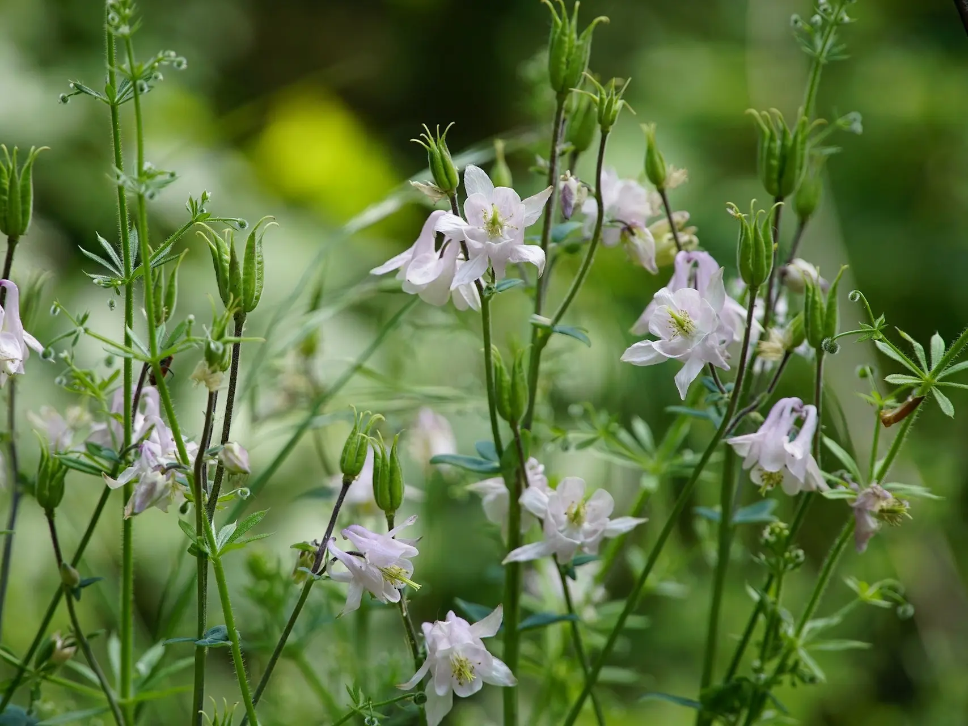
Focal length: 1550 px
- What's the z-distance of the green stem near column 570, row 296 from the camera? [centimeters] No need to be exact.
- 45cm
- Determine whether the columbine flower near column 570, row 521 is located at a distance greater than 70cm from the camera.
- No
- Estimate the distance between the camera and the green seed pod near column 254, row 267. [centimeters] No need to be exact.
- 39cm
- camera to the green leaf near column 469, row 463 distance pls
[centimeters] No need to be exact.
- 45cm
- Tell me the distance from the viewpoint to the spot at pixel column 617, row 223. [centimeters] No need to be exact.
- 47cm
- Find out if the spot at pixel column 245, row 293 is farther than 63cm from the camera
- No
- Please tell me the depth of the spot at pixel column 703, row 304 as seen from the camera. [centimeters] No need to be exact.
- 42cm
